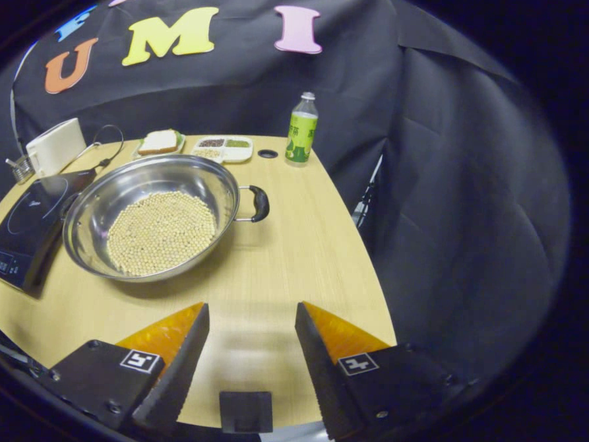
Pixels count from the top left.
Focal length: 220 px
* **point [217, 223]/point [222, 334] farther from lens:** Point [217, 223].
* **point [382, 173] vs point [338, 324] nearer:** Point [338, 324].
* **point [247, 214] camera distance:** 35.5 cm.
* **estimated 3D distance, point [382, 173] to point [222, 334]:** 91.5 cm.
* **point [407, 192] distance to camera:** 72.0 cm.
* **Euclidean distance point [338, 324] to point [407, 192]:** 75.7 cm.
